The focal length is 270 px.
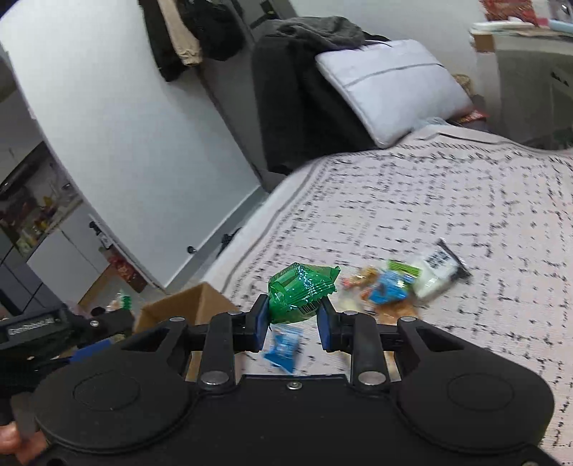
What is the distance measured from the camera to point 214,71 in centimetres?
123.7

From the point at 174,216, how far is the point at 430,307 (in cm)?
136.6

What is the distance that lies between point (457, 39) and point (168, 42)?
127.9cm

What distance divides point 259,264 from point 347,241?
0.16 meters

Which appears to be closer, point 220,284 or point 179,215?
point 220,284

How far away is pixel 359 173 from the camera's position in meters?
0.52

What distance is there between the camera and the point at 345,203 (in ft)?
1.57

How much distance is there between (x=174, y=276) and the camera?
4.489 ft

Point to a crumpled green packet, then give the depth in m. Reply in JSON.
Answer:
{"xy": [301, 287], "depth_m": 0.133}

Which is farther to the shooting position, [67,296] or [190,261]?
[67,296]

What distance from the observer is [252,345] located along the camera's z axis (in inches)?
3.78

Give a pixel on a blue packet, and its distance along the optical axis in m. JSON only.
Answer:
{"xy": [283, 346], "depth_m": 0.296}

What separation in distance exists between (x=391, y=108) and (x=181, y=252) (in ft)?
4.20

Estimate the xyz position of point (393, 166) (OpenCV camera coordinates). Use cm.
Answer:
(19.0, -13.4, 47.5)

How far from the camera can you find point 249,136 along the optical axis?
1.49 m

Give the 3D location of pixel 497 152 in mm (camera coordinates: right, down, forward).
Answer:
(367, -151, 360)

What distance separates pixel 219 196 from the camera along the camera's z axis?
1546 mm

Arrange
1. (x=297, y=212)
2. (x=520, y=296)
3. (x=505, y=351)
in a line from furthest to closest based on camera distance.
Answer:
1. (x=297, y=212)
2. (x=520, y=296)
3. (x=505, y=351)

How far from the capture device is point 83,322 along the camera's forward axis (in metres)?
0.12
